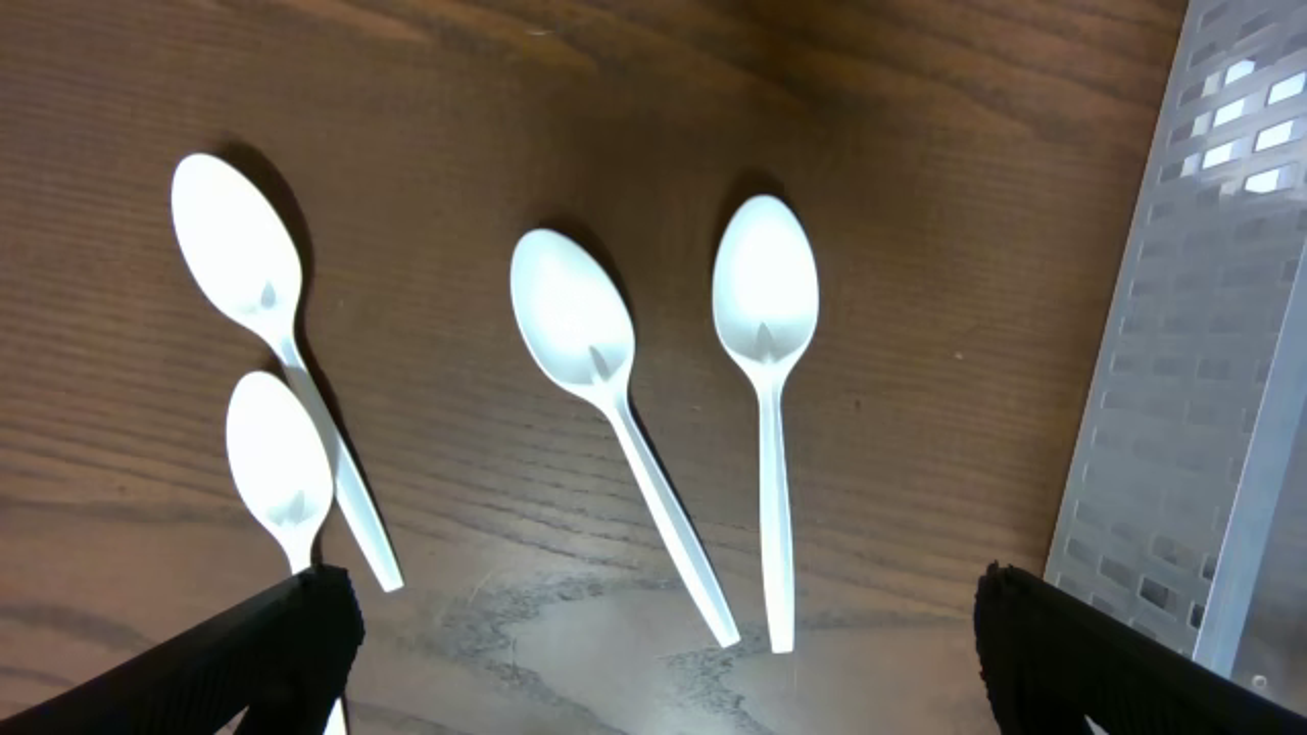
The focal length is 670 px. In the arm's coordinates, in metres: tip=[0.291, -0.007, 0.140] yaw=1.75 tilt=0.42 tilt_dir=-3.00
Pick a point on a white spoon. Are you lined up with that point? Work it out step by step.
White spoon: pixel (233, 237)
Spot straight below the gripper: (648, 447)
Offset right in the picture ~ -0.146 m
Offset up in the picture ~ 0.073 m
Picture right, in the arm's axes = (cos(yaw), sin(yaw)) = (cos(1.75), sin(1.75)) = (-0.178, 0.984)
Picture up, in the arm's axes = (-sin(yaw), cos(yaw)) = (-0.984, -0.178)
Move = offset right * picture right + offset up * picture up = -0.146 * (-0.178, 0.984) + 0.073 * (-0.984, -0.178) = (-0.046, -0.157) m
New position = tip + move = (0.291, -0.007) + (-0.046, -0.157) = (0.245, -0.164) m
Length of the move = sqrt((-0.046)**2 + (-0.157)**2) = 0.164 m
Lined up (within 0.02 m)? 0.164 >= 0.02, so no
